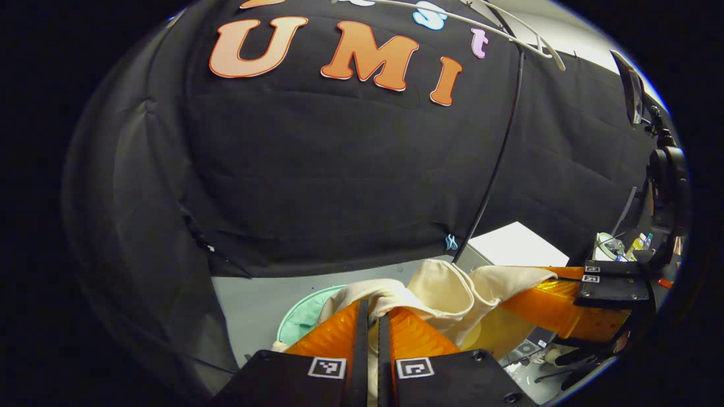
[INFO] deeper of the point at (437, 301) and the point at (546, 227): point at (546, 227)
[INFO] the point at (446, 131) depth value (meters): 0.856
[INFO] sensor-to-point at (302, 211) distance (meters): 0.854
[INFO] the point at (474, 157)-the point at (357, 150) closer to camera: point at (357, 150)
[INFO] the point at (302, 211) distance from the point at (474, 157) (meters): 0.924
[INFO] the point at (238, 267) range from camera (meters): 0.878
